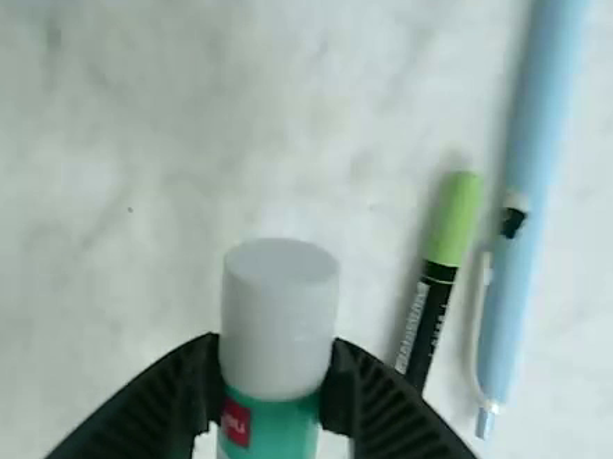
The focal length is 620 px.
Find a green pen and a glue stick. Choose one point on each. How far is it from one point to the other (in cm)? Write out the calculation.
Green pen: at (437, 274), depth ≈ 18.5 cm
Glue stick: at (280, 305), depth ≈ 11.7 cm
Difference in the image plane ≈ 4.5 cm
Depth difference = 18.5 − 11.7 = 6.8 cm
Distance = √(difference in the image plane² + depth difference²) = √(4.5² + 6.8²) = 8.2 cm
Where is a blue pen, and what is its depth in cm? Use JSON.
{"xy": [527, 177], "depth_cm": 18.0}
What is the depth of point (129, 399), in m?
0.113
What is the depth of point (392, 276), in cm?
18.7
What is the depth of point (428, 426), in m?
0.106
